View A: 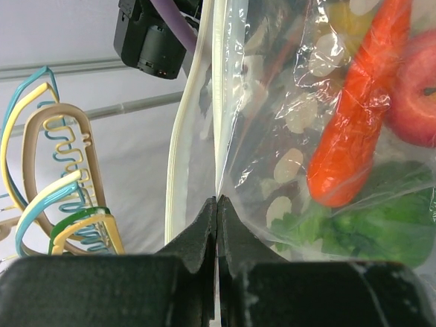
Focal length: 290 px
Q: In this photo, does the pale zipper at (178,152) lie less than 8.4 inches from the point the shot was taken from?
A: yes
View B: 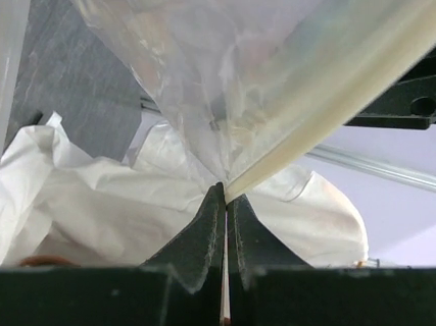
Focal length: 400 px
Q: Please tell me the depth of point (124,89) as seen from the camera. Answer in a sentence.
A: Relative to the camera, point (124,89) sits at a depth of 31.2 inches.
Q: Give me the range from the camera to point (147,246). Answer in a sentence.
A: In this image, the depth of point (147,246) is roughly 24.2 inches.
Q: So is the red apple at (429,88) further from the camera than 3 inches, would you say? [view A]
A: yes
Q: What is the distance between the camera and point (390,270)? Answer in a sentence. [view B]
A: Relative to the camera, point (390,270) sits at a depth of 1.3 inches.
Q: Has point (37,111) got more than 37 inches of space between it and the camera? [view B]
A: no
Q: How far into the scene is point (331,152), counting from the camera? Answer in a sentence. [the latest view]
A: From where the picture was taken, point (331,152) is about 39.0 inches away.
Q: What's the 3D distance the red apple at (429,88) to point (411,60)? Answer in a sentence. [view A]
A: The Euclidean distance from the red apple at (429,88) to point (411,60) measures 0.8 inches.
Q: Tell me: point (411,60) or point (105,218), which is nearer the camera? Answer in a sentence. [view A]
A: From the camera's viewpoint, the closer of point (411,60) and point (105,218) is point (411,60).
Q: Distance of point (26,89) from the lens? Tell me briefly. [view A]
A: Measured from the camera, point (26,89) is 26.5 inches away.
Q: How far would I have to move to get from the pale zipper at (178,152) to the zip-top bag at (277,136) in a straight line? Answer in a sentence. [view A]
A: The 3D distance between the pale zipper at (178,152) and the zip-top bag at (277,136) comes to 3.4 inches.
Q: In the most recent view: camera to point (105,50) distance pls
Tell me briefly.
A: Point (105,50) is at a depth of 25.6 inches.
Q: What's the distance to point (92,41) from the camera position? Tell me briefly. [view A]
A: Along the camera's viewing axis, point (92,41) is 31.4 inches out.
